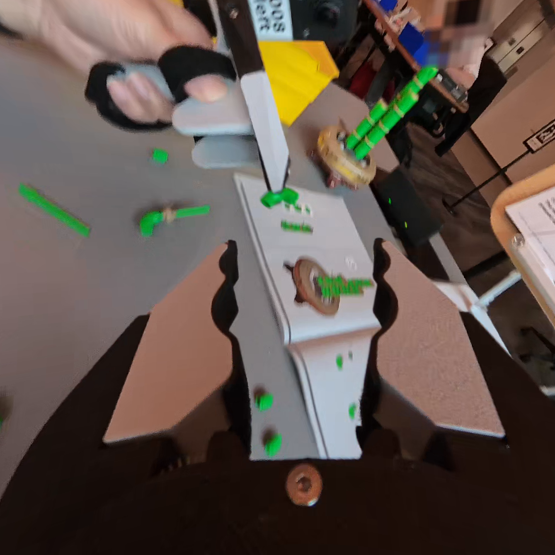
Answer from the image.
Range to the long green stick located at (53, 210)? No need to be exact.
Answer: 22 centimetres
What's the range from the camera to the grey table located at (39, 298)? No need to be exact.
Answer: 20 centimetres
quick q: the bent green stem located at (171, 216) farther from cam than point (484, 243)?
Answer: no
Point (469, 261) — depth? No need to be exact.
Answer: 259 centimetres
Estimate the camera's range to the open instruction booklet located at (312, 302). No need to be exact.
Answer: 30 centimetres
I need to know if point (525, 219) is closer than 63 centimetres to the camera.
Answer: yes
